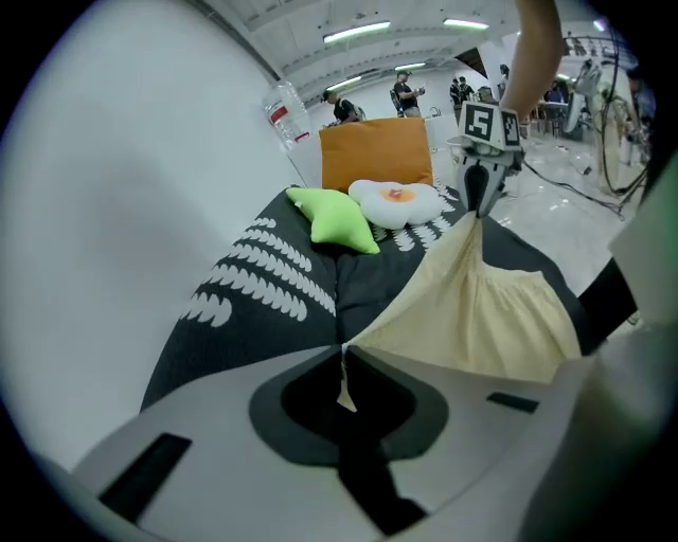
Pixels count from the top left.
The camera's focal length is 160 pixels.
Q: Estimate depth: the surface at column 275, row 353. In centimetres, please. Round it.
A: 21 cm
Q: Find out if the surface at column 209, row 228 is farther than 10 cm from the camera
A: yes
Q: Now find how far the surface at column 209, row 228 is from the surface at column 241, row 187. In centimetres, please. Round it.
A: 21 cm
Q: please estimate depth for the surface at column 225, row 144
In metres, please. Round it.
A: 0.36 m
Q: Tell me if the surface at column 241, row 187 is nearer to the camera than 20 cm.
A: no
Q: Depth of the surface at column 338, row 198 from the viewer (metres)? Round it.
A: 0.50 m
